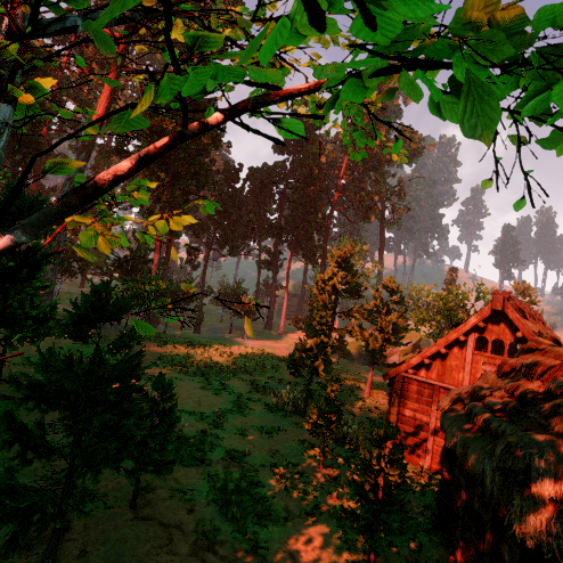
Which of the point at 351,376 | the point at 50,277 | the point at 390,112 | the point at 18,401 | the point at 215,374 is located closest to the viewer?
the point at 18,401

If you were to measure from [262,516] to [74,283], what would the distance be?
64014 millimetres

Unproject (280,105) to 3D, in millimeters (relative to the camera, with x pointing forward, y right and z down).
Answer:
(9228, -2, -4635)

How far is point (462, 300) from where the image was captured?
95.9 feet

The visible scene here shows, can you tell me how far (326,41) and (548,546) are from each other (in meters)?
8.90

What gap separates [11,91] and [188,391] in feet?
68.5

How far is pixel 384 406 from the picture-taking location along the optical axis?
83.5 feet

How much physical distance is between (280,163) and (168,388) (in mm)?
48496

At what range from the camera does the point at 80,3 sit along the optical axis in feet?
11.6

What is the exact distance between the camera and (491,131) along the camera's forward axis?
1811mm

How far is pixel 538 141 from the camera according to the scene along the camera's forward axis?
2847mm

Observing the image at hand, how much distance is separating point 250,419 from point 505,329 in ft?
42.7

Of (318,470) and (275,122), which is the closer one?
(275,122)

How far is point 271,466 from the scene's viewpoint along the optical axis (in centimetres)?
1482

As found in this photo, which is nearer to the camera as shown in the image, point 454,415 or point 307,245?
point 454,415

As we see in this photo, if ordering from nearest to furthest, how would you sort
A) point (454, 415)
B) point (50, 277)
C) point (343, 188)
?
point (454, 415)
point (50, 277)
point (343, 188)

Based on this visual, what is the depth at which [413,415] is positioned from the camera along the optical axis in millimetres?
16940

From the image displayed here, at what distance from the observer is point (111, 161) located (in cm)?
6254

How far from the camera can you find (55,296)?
134 ft

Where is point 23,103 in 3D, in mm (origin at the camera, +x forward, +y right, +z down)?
(4794, -3399, -2372)

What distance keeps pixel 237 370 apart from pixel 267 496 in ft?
54.7

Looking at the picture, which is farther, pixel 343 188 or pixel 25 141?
pixel 343 188

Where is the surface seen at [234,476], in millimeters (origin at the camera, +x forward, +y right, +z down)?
(13042, -1569, 6578)
